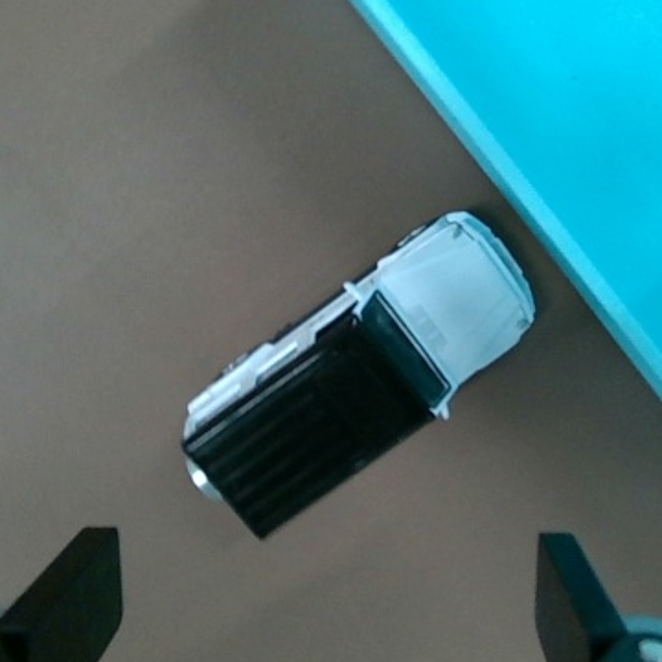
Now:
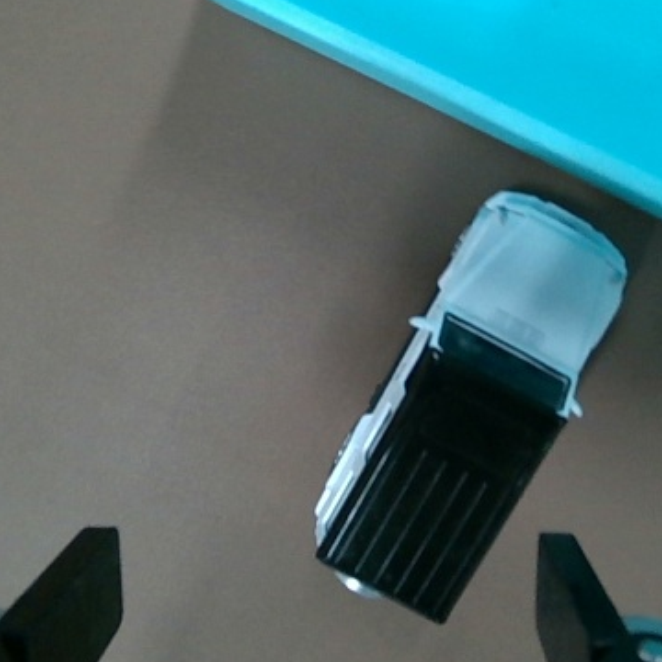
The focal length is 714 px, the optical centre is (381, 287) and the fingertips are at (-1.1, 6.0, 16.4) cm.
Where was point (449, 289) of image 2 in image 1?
[386, 272]
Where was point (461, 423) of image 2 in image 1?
[350, 385]
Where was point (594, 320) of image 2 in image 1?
[490, 348]
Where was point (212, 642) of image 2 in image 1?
[45, 482]
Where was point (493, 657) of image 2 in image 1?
[286, 584]
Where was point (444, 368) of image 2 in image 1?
[356, 335]
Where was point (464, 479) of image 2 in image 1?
[332, 430]
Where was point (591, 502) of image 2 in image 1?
[421, 492]
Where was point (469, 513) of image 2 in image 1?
[324, 460]
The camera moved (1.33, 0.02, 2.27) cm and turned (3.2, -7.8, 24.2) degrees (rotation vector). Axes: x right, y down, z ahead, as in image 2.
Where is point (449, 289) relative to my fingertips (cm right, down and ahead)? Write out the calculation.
Match in image 1: (386, 272)
Lens distortion: small
Without the rotation = (386, 272) rotated by (-3.2, 7.8, -24.2) degrees = (483, 290)
Shift in x = 483 - 449 = 34 px
Pixels from centre = 483 - 381 = 102 px
Depth = (focal length × move right - pixels from centre × move ahead) / shift = (714 × 1.33 - 102 × 2.27) / 34 = (949.62 - 231.54) / 34 = 718.08 / 34 = 21.1 cm
Right of the camera = (x - centre x) × depth / focal length = (449 - 381) × 21.1 / 714 = 2.0 cm
Down from the camera = (y - centre y) × depth / focal length = (289 - 287) × 21.1 / 714 = 0.1 cm
Offset = (right, down, depth) - fingertips = (2.0, 0.1, 21.1) - (-1.1, 6.0, 16.4) = (3.1, -5.9, 4.7) cm
Between the fingers? no
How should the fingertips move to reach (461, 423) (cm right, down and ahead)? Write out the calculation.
Match in image 1: (350, 385)
Lens distortion: small
Without the rotation = (350, 385) rotated by (-3.2, 7.8, -24.2) degrees = (497, 409)
Shift in x = 497 - 461 = 36 px
Pixels from centre = 497 - 381 = 116 px
Depth = (focal length × move right - pixels from centre × move ahead) / shift = (714 × 1.33 - 116 × 2.27) / 36 = (949.62 - 263.32) / 36 = 686.3 / 36 = 19.1 cm
Right of the camera = (x - centre x) × depth / focal length = (461 - 381) × 19.1 / 714 = 2.1 cm
Down from the camera = (y - centre y) × depth / focal length = (423 - 287) × 19.1 / 714 = 3.6 cm
Offset = (right, down, depth) - fingertips = (2.1, 3.6, 19.1) - (-1.1, 6.0, 16.4) = (3.2, -2.4, 2.7) cm
Between the fingers? no
